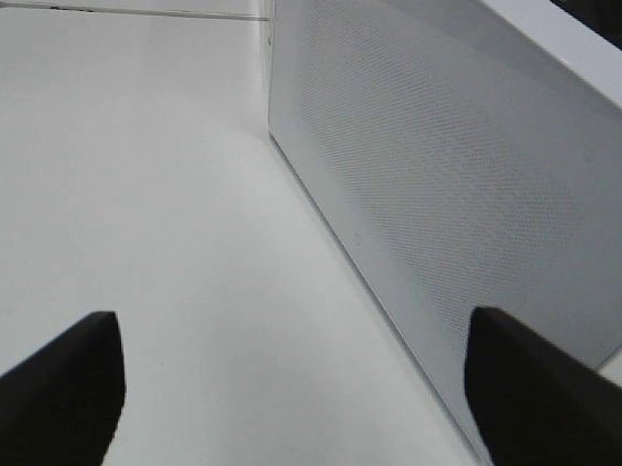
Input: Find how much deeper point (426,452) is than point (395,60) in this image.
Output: 1.9 inches
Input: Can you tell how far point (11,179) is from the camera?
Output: 18.4 inches
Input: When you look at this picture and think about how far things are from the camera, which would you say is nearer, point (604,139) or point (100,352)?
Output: Point (100,352)
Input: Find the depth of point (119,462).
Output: 13.1 inches
